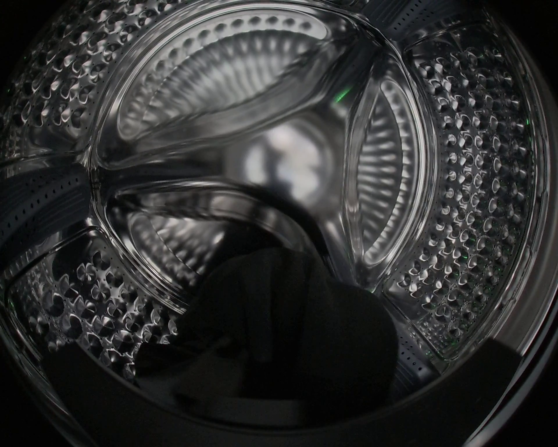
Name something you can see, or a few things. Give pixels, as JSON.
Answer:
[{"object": "dark garment", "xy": [290, 326]}, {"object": "dimpled steel drum", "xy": [483, 174]}]

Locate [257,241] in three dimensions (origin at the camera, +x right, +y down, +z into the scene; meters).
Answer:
(-0.025, 0.021, 0.164)

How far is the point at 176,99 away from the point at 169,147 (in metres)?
0.053

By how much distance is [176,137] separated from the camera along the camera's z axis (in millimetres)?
115

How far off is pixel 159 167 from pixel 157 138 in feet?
0.100

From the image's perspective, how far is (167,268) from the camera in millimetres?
169

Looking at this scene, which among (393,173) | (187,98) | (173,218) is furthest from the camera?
(393,173)

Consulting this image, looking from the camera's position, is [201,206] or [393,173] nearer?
[201,206]

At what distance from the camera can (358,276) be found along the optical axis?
0.718 feet

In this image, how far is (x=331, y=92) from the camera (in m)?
0.114

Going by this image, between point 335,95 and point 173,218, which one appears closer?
point 335,95

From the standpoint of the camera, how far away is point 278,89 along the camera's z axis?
0.351 ft

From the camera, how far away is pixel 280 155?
0.448ft

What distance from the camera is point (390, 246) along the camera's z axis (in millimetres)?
224

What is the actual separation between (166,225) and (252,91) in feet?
0.557

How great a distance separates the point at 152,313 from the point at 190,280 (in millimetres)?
74

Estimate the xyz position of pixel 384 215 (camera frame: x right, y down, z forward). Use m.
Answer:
(0.162, -0.012, 0.204)

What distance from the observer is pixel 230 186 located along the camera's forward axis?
0.455 ft
